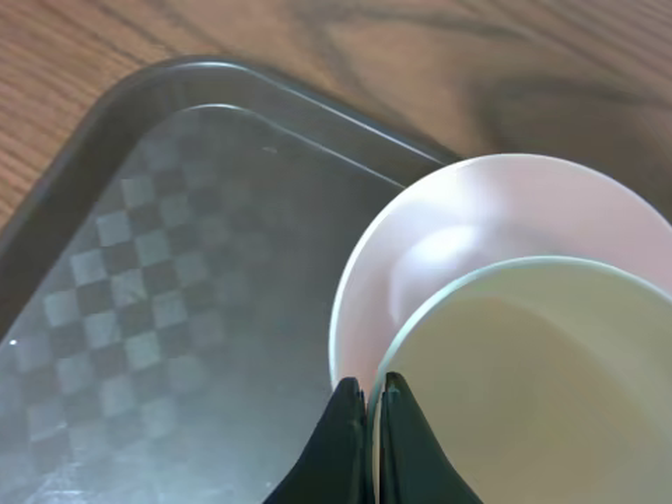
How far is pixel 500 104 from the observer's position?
0.20 m

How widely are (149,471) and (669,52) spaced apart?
11.49 inches

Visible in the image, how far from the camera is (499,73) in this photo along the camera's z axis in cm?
20.5

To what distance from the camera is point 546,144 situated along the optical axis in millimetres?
198

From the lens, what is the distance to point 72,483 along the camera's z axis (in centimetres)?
16.3

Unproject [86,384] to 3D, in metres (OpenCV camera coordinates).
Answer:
(-0.091, 0.048, 0.170)

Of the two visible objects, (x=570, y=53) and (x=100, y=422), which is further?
(x=570, y=53)

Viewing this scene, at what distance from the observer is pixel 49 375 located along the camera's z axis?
17.1 cm

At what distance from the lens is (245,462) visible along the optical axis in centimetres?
16.5

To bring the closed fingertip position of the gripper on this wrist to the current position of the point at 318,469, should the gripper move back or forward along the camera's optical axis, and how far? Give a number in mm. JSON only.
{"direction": "back", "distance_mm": 35}

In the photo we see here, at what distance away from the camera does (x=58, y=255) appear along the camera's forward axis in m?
0.18

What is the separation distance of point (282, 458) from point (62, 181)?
0.14 metres

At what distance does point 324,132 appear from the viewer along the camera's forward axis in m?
0.20

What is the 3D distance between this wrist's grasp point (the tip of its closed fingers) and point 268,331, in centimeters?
8.6

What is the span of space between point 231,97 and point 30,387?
136mm

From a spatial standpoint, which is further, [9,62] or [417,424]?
[9,62]

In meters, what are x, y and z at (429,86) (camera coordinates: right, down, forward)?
(0.043, -0.075, 0.203)

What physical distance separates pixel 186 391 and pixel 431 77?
0.17 m

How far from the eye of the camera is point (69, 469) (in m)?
0.16

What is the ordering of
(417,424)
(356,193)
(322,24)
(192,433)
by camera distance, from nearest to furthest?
(417,424), (192,433), (356,193), (322,24)

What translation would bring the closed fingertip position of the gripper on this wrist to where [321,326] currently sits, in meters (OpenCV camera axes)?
(-0.011, -0.006, 0.081)

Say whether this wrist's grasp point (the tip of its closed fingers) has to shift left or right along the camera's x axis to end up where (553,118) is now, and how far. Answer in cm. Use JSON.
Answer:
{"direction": "right", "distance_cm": 9.4}

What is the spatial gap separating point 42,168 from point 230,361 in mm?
112

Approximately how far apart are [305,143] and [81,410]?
13.2 cm

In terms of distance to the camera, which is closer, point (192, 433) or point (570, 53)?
point (192, 433)

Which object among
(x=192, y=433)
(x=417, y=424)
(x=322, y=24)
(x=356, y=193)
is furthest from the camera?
(x=322, y=24)

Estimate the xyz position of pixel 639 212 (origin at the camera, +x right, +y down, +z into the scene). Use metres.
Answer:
(0.095, -0.013, 0.136)
